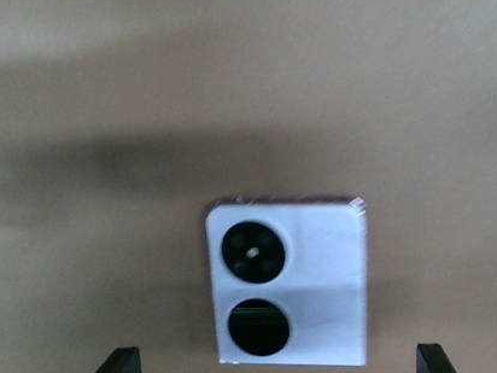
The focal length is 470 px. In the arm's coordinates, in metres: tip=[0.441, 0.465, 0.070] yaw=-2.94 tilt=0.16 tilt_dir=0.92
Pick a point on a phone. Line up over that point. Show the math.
Phone: at (287, 256)
Where the gripper would land: (300, 284)
Error right in the picture ≈ -0.005 m
Error up in the picture ≈ 0.014 m
Picture right, in the arm's axes = (cos(yaw), sin(yaw)) = (cos(-2.94), sin(-2.94)) = (-0.980, -0.200)
Picture up, in the arm's axes = (-sin(yaw), cos(yaw)) = (0.200, -0.980)
Move = error right × picture right + error up × picture up = -0.005 × (-0.980, -0.200) + 0.014 × (0.200, -0.980) = (0.008, -0.013) m
New position = tip + move = (0.441, 0.465) + (0.008, -0.013) = (0.449, 0.452) m
Distance to move = √(0.008² + (-0.013)²) = 0.015 m
Already lined up (within 0.02 m)? 0.015 < 0.02, so yes
